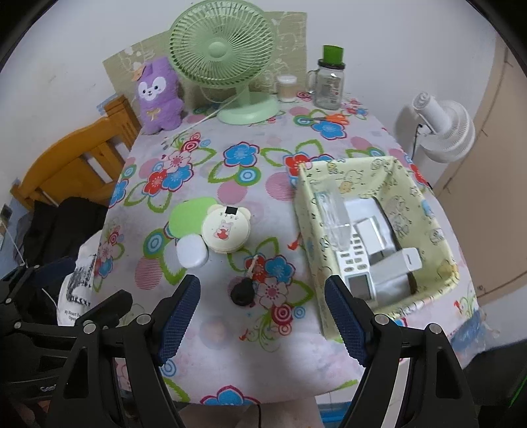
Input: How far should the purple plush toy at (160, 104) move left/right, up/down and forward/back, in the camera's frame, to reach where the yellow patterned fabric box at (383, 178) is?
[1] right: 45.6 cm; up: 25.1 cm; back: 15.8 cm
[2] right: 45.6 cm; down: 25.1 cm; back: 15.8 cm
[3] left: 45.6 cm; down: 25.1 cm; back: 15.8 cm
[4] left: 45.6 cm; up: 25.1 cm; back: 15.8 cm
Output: 2
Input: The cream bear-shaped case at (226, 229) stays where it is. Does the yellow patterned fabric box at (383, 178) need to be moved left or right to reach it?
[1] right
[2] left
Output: 2
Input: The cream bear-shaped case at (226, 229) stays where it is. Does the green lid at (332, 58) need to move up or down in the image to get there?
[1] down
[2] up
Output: 1
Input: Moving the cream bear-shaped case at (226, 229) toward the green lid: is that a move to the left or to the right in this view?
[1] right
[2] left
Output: 1
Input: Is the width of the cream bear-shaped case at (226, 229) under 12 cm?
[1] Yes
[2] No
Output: 1
